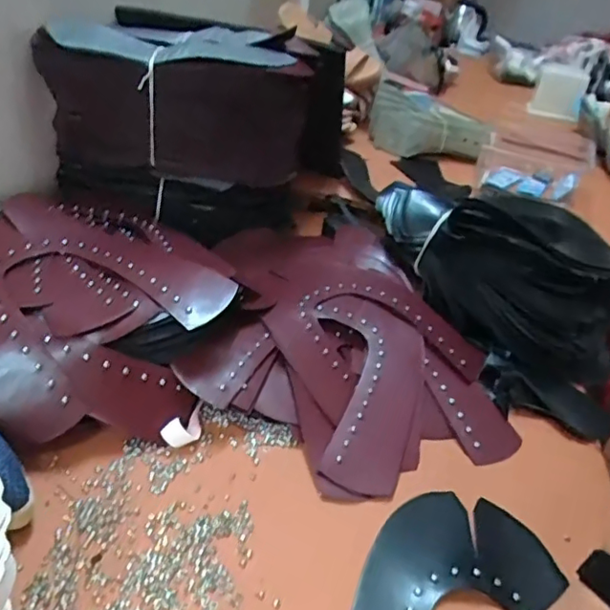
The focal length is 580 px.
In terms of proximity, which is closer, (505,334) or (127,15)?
(505,334)

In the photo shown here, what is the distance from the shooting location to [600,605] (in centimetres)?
29.6

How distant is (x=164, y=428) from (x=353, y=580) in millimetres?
199

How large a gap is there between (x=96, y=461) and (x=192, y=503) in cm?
9.1

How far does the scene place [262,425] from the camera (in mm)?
538

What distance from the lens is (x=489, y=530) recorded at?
48.6 centimetres

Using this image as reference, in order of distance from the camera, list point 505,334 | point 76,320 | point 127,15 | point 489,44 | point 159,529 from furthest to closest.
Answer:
1. point 489,44
2. point 127,15
3. point 505,334
4. point 76,320
5. point 159,529

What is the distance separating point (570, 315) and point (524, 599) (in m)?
0.33

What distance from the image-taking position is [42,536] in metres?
0.43

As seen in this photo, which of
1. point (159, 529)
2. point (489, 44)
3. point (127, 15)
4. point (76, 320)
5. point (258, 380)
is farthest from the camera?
point (489, 44)

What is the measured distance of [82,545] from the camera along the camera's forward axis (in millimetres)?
429

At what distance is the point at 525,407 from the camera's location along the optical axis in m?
0.59

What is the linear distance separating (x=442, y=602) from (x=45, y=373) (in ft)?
1.17

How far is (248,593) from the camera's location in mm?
417

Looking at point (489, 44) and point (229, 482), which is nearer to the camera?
point (229, 482)

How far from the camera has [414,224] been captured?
68.3 centimetres

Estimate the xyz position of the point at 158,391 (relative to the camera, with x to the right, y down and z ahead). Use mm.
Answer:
(-129, 76, 510)

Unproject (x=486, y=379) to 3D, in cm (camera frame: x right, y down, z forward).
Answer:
(18.9, 7.7, 60.5)

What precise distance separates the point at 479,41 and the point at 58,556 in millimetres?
2336

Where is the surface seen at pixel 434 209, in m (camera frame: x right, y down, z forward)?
(0.160, -0.118, 0.717)

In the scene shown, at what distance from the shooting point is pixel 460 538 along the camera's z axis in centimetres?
47.1

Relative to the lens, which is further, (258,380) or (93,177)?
(93,177)

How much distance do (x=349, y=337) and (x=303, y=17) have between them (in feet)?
2.43
